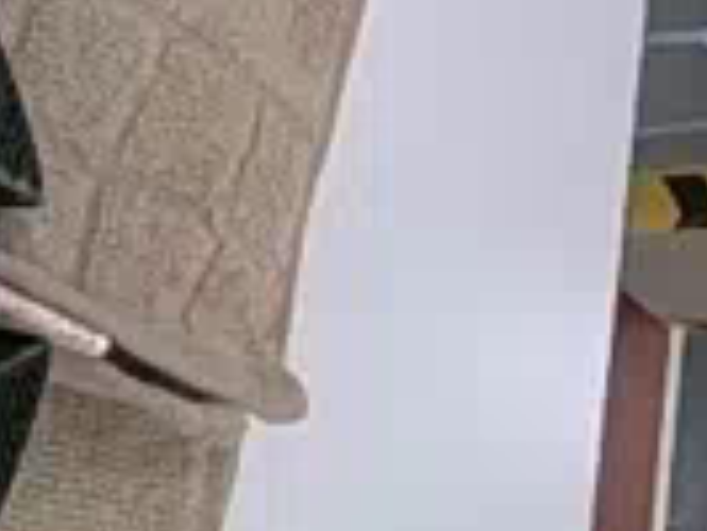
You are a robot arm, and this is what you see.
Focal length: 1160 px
How far is the spot at column 183, row 278 away from the spot at column 66, row 50?
[1] 1.1 in
[2] 2.1 in
[3] 4.2 in
Answer: 2
depth of the spot at column 183, row 278
[1] 6.9 in
[2] 14.0 in
[3] 9.8 in
[4] 4.8 in
Answer: 3
Give the depth of the spot at column 236, row 209 relative to the camera.
[1] 10.3 in
[2] 6.3 in
[3] 3.9 in
Answer: 1
Camera-wise, the spot at column 66, row 50 or the spot at column 257, row 177, which is closer?
[1] the spot at column 66, row 50
[2] the spot at column 257, row 177
Answer: 1
does the spot at column 656, row 528 exceed 230 in in distance from the camera
[1] No
[2] Yes
Answer: 1
Find the real distance, not the image one, between the spot at column 613, row 459 and the spot at column 236, row 209.
[1] 60.0 in
[2] 20.2 in
[3] 103.4 in
[4] 34.8 in
Answer: 3
